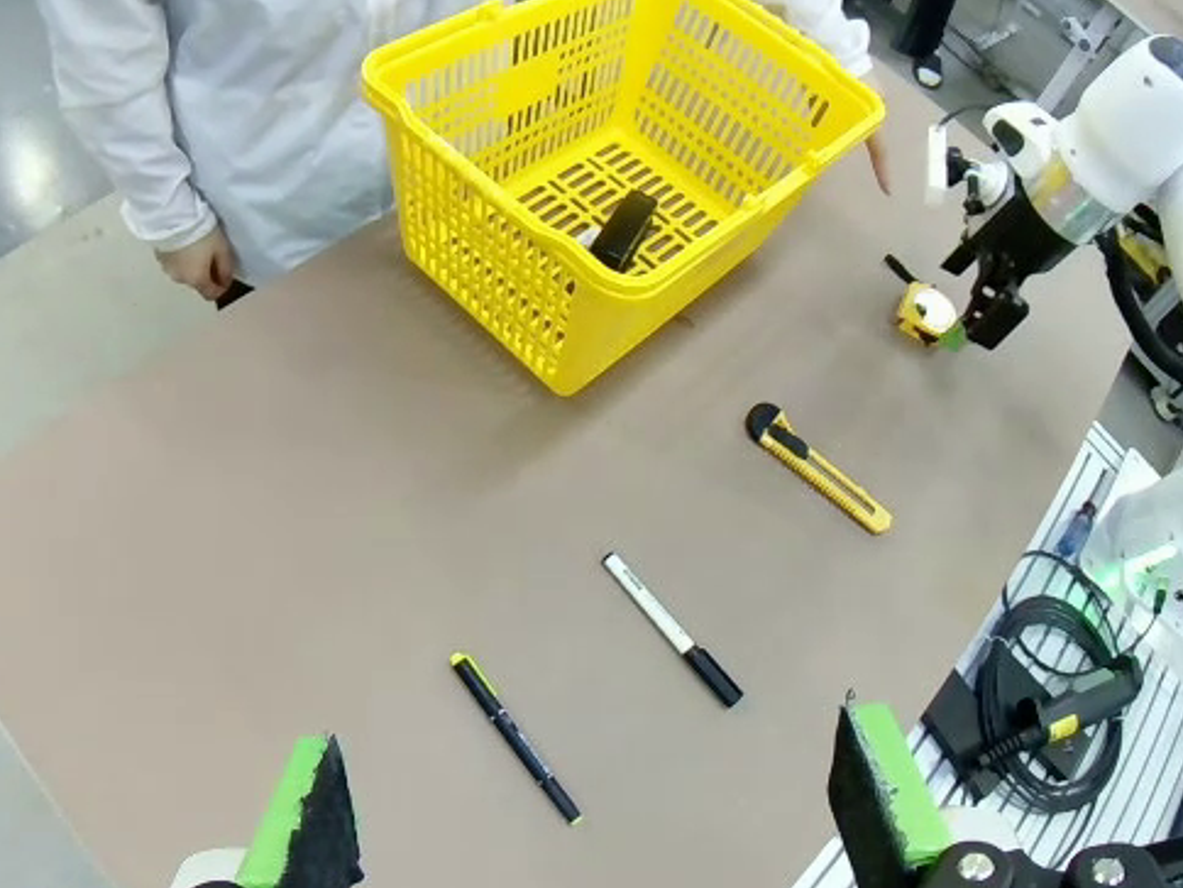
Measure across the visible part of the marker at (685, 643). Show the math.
Real size ≈ 13.7 cm
Edge pixels: (607, 553), (735, 701)
Size in the image = √((735 - 607)² + (701 - 553)²) = 196 px
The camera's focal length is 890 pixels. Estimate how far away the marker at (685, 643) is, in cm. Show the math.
Distance = focal length · real size / size in the image = 890 · 13.7 / 196 = 62.2 cm
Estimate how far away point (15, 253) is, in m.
1.705
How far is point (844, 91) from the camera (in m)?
0.644
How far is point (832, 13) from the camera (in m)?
0.692
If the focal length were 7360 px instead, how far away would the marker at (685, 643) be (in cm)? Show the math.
Distance = focal length · real size / size in the image = 7360 · 13.7 / 196 = 514.4 cm
